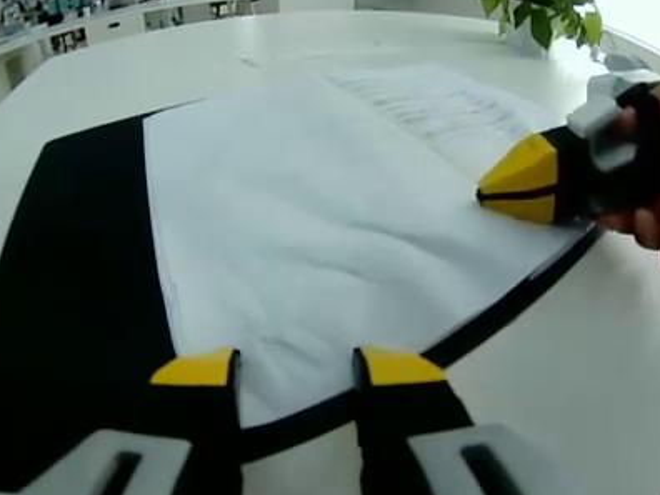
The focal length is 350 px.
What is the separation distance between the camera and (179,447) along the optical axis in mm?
61

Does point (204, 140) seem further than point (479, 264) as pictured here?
Yes

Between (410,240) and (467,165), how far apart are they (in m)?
0.09

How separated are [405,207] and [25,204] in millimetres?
266

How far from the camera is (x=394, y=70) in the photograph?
0.37m

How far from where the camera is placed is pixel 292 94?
1.012ft

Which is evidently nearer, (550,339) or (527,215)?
(550,339)

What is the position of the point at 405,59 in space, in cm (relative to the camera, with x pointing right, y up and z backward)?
(12.1, 27.8, -46.6)

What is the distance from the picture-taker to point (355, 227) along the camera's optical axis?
0.18 meters

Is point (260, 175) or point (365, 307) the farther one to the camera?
point (260, 175)

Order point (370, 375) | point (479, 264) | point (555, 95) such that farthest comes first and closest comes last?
point (555, 95), point (479, 264), point (370, 375)

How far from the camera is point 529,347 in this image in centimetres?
13.5

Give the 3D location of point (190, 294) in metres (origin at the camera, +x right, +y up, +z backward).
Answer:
(-0.061, -0.022, -0.147)

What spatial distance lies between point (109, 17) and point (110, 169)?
217.4 cm

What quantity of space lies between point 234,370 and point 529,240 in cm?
15.7

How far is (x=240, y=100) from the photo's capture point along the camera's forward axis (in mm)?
305

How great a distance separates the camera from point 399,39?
23.34 inches

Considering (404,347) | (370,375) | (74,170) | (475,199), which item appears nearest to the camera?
(370,375)

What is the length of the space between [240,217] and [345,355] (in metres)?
0.10

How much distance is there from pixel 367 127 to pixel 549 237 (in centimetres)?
15.5

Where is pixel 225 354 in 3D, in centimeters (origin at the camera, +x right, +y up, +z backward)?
(-3.4, -3.7, -11.1)

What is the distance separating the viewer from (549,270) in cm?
16.8

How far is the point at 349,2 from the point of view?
2523mm
